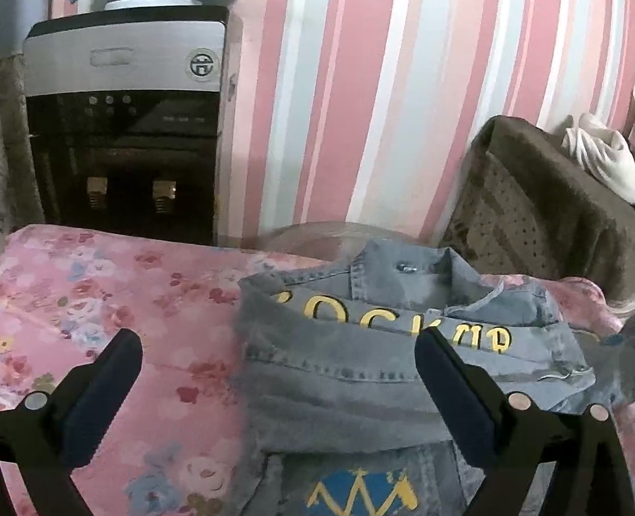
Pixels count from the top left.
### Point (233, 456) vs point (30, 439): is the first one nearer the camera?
No.

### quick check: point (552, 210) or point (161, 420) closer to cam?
point (161, 420)

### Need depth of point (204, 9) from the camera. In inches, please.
13.8

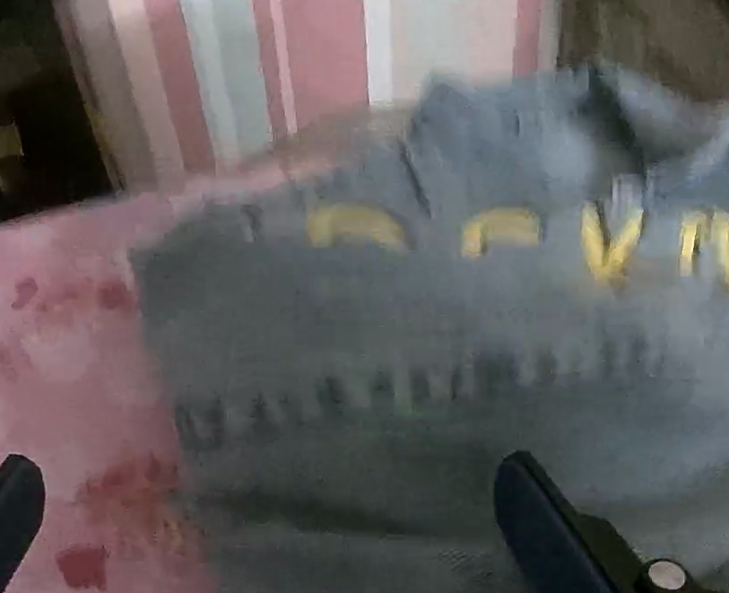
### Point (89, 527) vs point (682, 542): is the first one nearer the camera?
No.

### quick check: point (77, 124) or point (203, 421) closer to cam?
point (203, 421)

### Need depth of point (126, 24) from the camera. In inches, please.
24.2

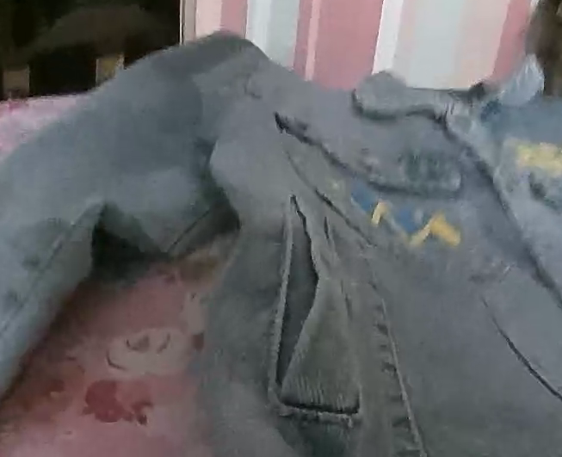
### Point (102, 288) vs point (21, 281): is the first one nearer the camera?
No.

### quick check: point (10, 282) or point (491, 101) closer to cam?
point (10, 282)

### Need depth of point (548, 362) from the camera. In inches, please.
7.8

